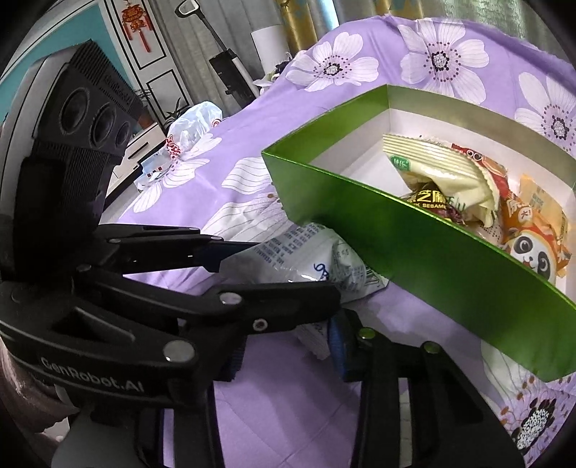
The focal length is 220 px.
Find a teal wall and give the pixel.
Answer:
[72,32]

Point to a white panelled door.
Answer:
(151, 61)

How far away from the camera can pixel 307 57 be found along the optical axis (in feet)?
1.526

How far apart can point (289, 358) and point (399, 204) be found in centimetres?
10.3

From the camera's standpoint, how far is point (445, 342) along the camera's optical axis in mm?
95

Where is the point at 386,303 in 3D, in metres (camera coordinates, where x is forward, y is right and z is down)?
(0.124, 0.061, 0.043)

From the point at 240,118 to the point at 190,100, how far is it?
6.991ft

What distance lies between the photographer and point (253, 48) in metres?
1.001

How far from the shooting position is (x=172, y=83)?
1.633 metres

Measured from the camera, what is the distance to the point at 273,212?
0.206 m

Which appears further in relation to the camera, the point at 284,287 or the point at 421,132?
the point at 421,132

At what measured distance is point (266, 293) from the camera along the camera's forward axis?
0.071 meters

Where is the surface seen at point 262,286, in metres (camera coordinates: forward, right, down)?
(0.072, -0.009, 0.017)

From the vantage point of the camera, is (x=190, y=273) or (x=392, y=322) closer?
(x=392, y=322)

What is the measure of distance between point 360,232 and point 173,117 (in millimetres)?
2432

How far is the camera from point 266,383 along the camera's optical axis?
108mm

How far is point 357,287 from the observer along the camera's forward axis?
0.107 meters

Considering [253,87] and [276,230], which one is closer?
[276,230]

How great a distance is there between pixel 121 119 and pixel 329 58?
595 mm

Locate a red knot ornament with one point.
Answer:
(136, 21)
